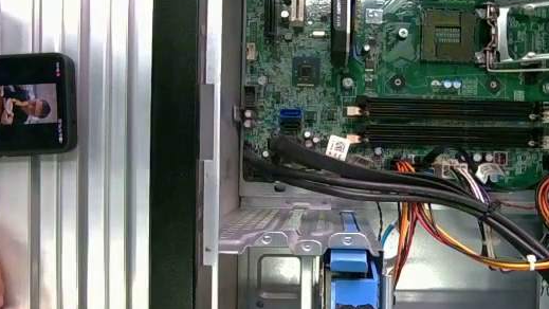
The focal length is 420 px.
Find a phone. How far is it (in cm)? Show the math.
Position in the image: (33, 84)
Edge pixels: (32, 54), (35, 154)
Apparent size = √((35 − 32)² + (154 − 54)²) = 100 px
Physical size ≈ 8.0 cm
Distance = focal length × physical size / apparent size = 420 × 8.0 / 100 = 33.6 cm
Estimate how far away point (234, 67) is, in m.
0.31
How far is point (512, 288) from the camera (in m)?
0.35
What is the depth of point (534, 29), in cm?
32.9
